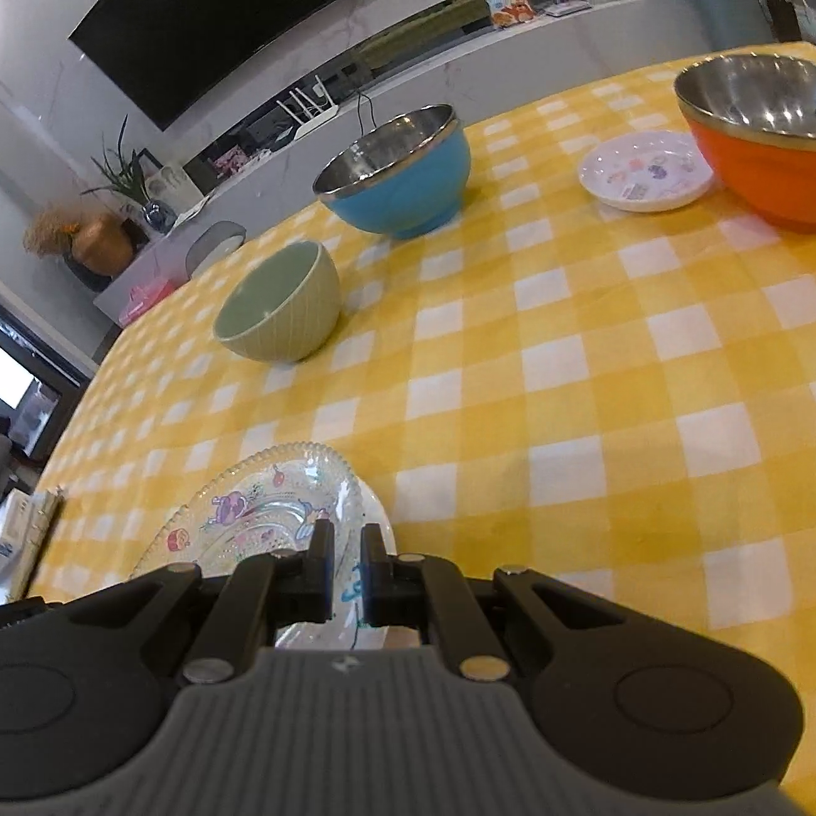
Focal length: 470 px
Would a ruler show the green ceramic bowl at (x=284, y=310) as wider than 0.04 metres? Return a boolean. true
How far off is the green ceramic bowl at (x=284, y=310) from the blue steel-lined bowl at (x=398, y=182)? Answer in m. About 0.112 metres apart.
